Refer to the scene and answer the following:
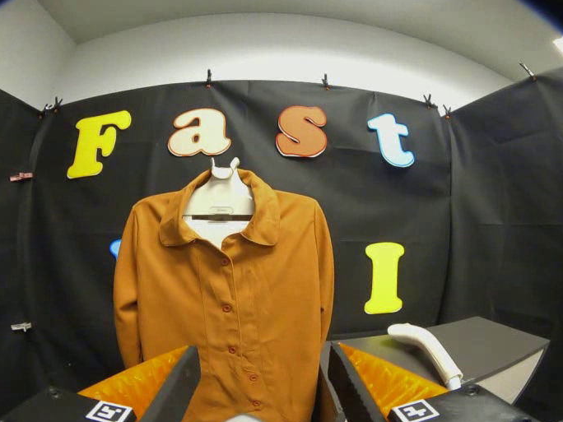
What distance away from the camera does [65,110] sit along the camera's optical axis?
0.854 metres

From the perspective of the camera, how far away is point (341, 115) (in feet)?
3.448

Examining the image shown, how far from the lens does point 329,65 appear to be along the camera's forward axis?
3.758 feet

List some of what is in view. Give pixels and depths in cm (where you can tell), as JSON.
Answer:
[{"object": "dark worktop", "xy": [491, 347]}, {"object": "brown button-up shirt", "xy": [228, 294], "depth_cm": 45.0}, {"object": "garment steamer", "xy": [425, 347], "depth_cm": 42.4}]

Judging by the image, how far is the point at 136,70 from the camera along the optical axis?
988 mm

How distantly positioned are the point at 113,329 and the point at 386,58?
6.530ft

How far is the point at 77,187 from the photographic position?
2.661ft

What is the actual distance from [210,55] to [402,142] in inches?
39.26

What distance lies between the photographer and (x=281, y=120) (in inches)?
39.58

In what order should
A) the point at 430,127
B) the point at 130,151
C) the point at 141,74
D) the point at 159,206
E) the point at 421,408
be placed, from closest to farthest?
the point at 421,408 < the point at 159,206 < the point at 130,151 < the point at 141,74 < the point at 430,127

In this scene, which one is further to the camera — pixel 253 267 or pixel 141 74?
pixel 141 74

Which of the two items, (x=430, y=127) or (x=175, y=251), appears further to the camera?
(x=430, y=127)

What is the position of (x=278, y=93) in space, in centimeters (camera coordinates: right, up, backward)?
(-0.6, 56.8, -103.2)

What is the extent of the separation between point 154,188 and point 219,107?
1.444ft

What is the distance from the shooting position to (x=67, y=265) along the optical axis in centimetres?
75.1

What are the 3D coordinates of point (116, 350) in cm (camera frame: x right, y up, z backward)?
(-60.9, -57.5, -72.5)

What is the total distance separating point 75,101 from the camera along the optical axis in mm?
873

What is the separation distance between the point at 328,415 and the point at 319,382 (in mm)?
95
